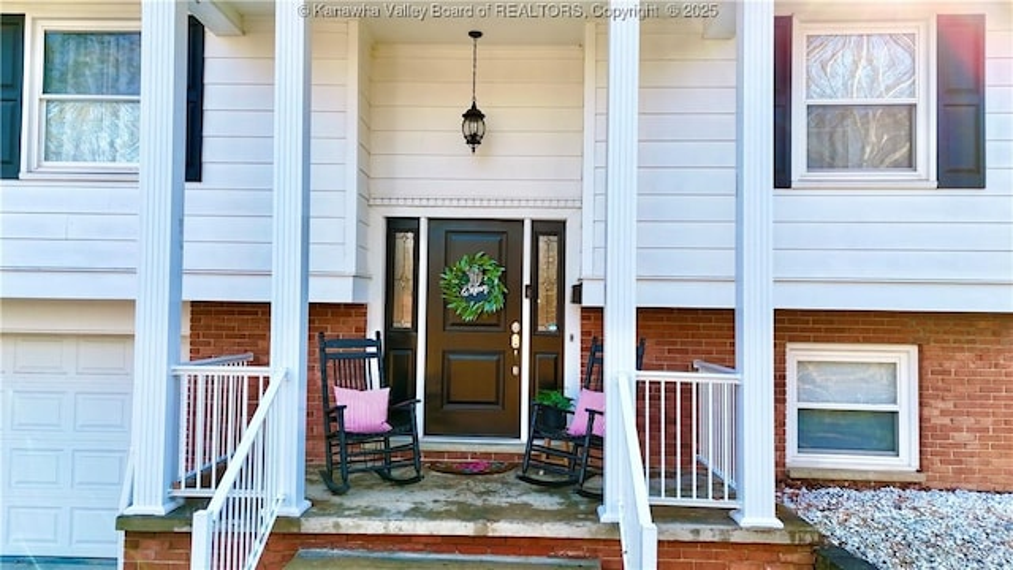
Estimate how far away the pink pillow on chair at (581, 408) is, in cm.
412.5
